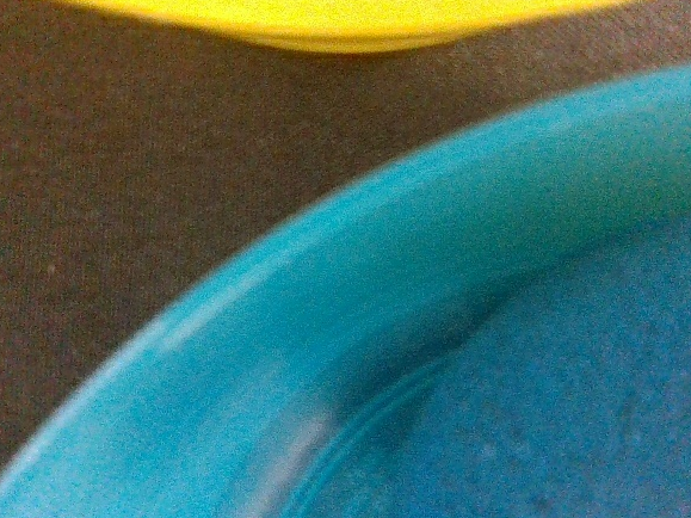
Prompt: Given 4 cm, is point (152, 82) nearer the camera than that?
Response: Nope

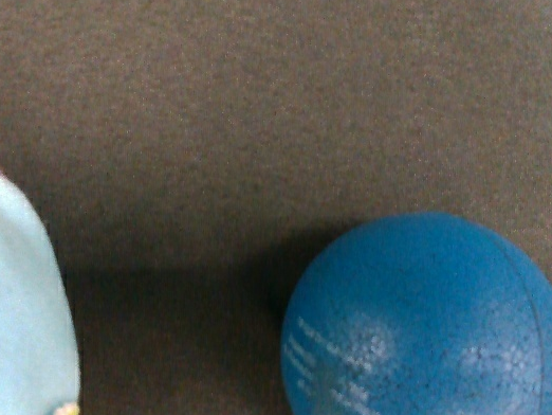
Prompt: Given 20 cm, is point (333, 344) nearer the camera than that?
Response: Yep

